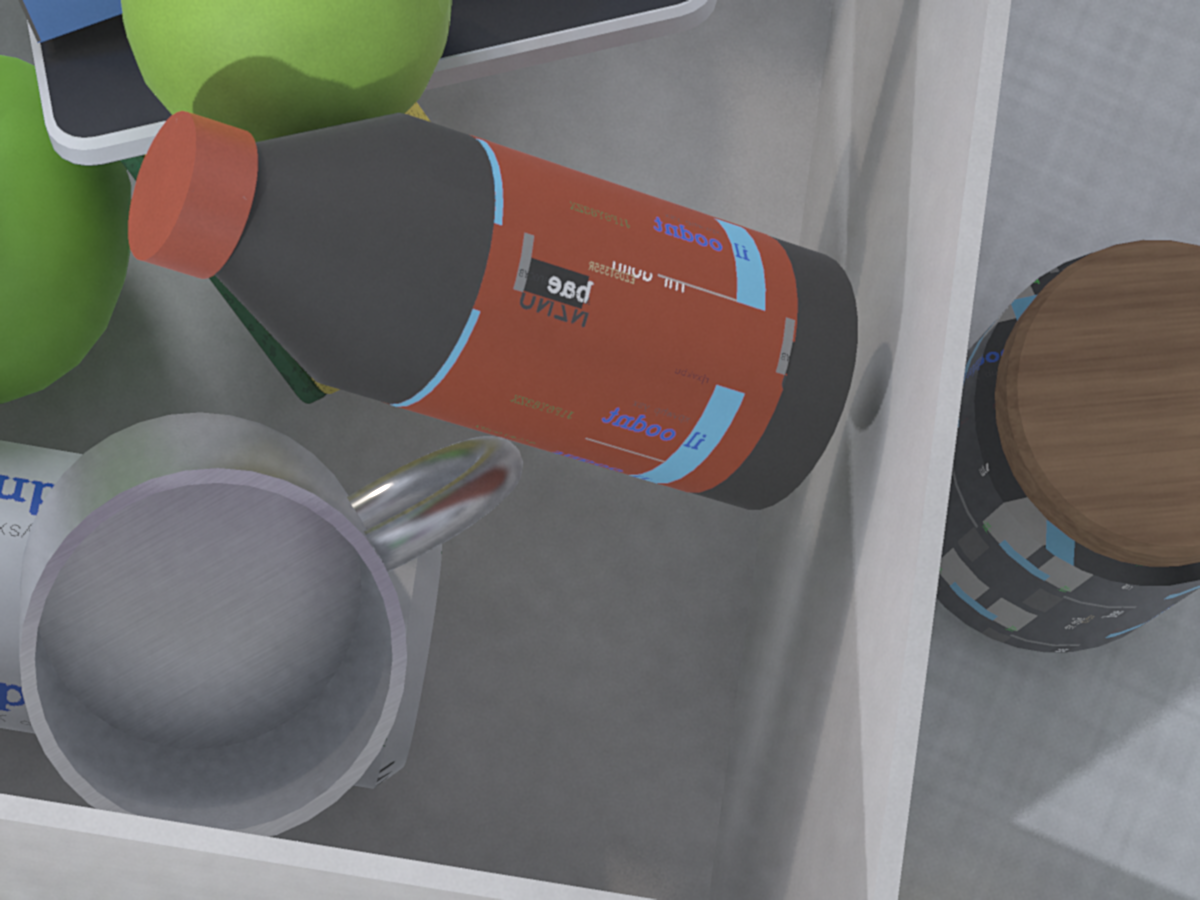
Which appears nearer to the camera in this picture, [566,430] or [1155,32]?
[566,430]

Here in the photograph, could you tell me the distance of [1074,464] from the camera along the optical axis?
0.827 m

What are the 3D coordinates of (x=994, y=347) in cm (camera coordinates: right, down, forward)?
(8.9, -2.3, 84.9)

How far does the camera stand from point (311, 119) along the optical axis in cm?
74.3

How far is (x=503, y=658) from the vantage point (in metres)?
0.915

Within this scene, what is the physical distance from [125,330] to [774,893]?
0.228 m

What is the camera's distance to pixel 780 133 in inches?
37.57

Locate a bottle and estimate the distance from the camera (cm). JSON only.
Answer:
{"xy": [515, 296], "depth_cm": 72.5}

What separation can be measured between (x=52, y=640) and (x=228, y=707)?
0.138ft

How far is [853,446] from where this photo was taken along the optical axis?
80.7cm

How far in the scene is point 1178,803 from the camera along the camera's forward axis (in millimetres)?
932

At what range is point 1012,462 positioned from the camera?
0.835m

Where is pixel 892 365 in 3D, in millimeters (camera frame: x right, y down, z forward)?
(60, -17, 775)

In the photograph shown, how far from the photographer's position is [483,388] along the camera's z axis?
733 millimetres

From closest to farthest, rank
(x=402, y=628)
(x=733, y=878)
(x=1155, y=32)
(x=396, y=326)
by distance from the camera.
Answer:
(x=396, y=326), (x=402, y=628), (x=733, y=878), (x=1155, y=32)

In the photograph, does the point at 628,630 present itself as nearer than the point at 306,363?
No

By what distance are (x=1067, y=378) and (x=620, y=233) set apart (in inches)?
5.42

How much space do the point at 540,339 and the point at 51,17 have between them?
5.69 inches
